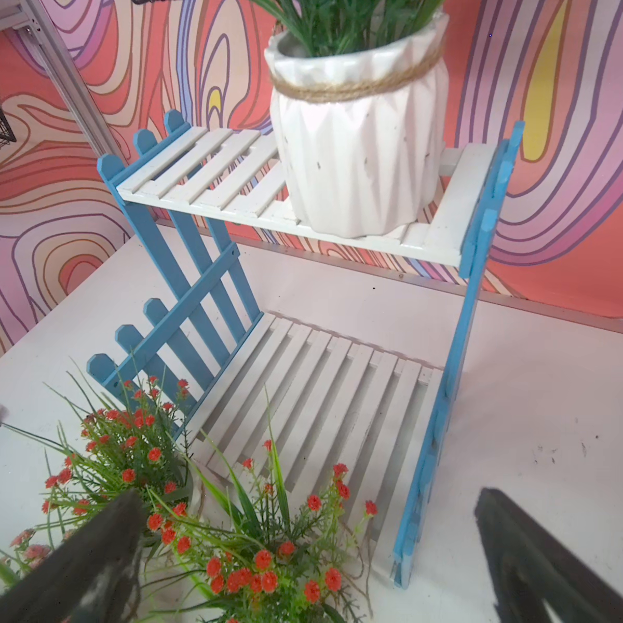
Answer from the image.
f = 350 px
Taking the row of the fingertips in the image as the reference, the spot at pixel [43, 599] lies below it.
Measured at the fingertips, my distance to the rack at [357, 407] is 34.7 centimetres.
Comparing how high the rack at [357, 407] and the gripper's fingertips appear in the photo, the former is higher.
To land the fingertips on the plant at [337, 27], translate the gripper 0.8 centimetres to the right, 12.3 centimetres up and 12.5 centimetres forward.
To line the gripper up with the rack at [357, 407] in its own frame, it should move 4.9 centimetres to the right and 20.5 centimetres down.
